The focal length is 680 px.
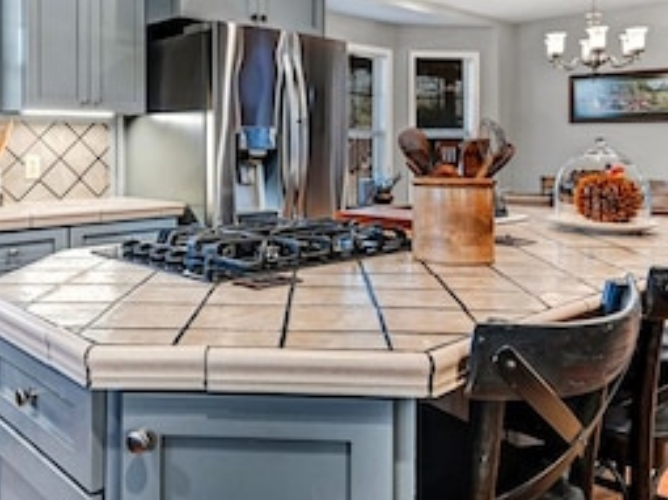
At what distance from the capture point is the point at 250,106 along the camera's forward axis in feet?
10.6

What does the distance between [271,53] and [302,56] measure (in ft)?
0.75

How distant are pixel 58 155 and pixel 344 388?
2.83 m

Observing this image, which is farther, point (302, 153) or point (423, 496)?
point (302, 153)

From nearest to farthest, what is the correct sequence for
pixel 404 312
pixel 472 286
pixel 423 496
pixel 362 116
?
1. pixel 404 312
2. pixel 472 286
3. pixel 423 496
4. pixel 362 116

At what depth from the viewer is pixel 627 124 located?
20.0 ft

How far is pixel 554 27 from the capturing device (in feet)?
20.7

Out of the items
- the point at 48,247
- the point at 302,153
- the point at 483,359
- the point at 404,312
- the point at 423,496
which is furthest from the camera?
the point at 302,153

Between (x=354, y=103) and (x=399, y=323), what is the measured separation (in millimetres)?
5222

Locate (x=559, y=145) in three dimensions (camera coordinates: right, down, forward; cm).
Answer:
(209, -104, 647)

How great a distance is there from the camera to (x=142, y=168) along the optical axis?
3448 mm

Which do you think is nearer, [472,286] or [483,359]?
[483,359]

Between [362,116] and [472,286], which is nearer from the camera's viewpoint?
[472,286]

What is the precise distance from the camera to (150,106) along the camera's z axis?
3.37 metres

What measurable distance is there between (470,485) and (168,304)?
0.56 metres

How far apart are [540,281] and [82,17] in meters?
2.50

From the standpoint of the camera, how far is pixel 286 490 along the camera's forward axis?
104cm

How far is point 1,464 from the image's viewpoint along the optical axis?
1.29 metres

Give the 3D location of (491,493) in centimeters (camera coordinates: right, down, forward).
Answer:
(23, 35, 111)

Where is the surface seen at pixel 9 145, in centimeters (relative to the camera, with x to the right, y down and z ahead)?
(-156, -51, 312)

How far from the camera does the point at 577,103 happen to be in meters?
6.30

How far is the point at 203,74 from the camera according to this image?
3.08 m

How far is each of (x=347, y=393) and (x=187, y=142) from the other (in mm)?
2437
